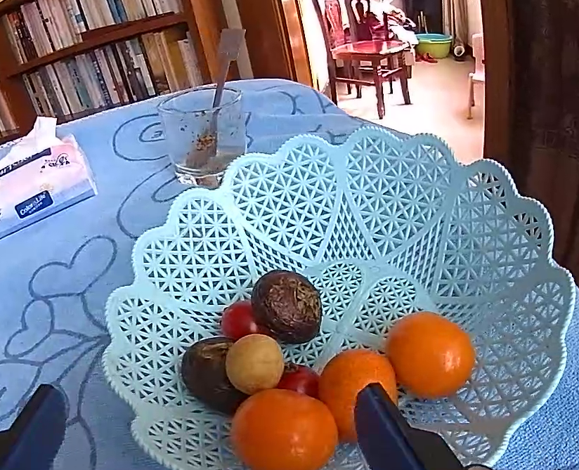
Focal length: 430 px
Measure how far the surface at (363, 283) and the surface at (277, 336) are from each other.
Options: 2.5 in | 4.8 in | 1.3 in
2.5 in
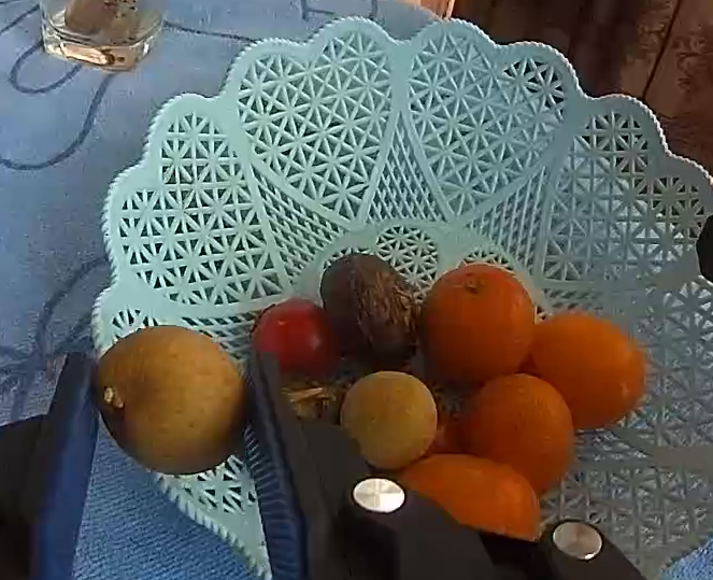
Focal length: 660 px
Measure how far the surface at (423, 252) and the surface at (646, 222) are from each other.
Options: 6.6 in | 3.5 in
3.5 in
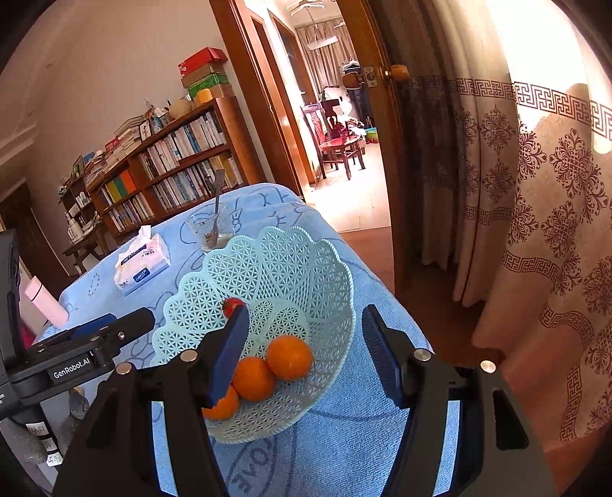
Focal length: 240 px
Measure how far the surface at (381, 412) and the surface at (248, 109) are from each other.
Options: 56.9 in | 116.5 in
56.9 in
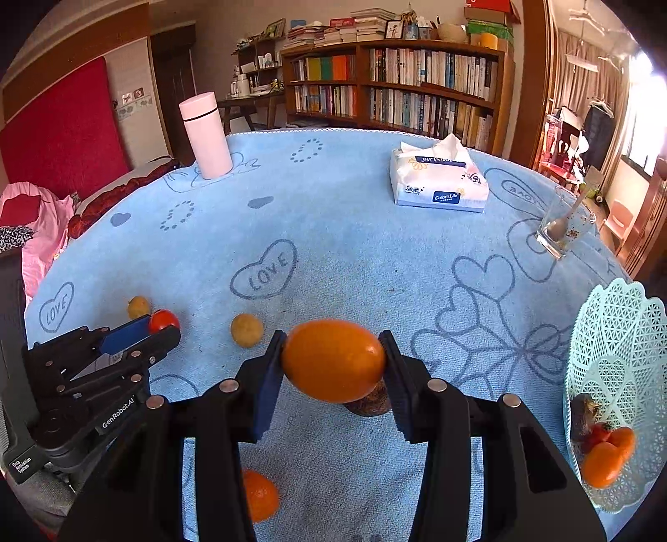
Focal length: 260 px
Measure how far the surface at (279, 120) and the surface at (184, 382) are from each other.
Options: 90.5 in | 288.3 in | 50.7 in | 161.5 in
90.5 in
